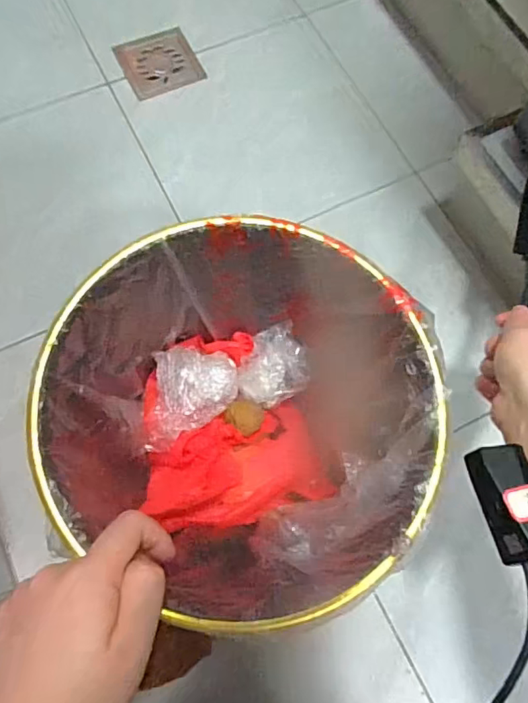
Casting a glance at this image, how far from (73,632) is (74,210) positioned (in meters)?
0.497

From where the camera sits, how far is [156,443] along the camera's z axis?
0.392 metres

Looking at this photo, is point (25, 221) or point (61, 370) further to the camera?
point (25, 221)

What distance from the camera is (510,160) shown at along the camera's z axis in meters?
0.481

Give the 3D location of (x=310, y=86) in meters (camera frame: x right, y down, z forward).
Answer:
(0.060, -0.341, 0.661)

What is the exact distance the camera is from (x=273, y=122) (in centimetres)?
64.5

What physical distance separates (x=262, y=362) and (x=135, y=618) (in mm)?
209

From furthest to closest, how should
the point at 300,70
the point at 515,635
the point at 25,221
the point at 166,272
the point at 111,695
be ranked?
the point at 300,70
the point at 25,221
the point at 515,635
the point at 166,272
the point at 111,695

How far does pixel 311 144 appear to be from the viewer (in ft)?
2.094

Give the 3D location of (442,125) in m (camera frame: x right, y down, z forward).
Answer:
(0.223, -0.283, 0.644)

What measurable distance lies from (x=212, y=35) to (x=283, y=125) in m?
0.173

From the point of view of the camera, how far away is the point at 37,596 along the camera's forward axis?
24.2cm

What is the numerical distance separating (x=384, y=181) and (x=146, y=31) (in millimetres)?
381

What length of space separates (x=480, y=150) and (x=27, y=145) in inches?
19.30

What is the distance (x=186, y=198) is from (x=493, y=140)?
1.094 ft

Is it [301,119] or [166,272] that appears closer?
[166,272]

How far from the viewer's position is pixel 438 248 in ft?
1.970

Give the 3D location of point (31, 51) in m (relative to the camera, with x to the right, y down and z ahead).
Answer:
(-0.327, -0.421, 0.723)

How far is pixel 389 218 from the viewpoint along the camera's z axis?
0.606 m

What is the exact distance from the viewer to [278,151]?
634mm

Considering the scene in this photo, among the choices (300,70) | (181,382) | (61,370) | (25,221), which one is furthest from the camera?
(300,70)

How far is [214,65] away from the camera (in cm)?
67.4

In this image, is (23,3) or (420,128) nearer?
(420,128)
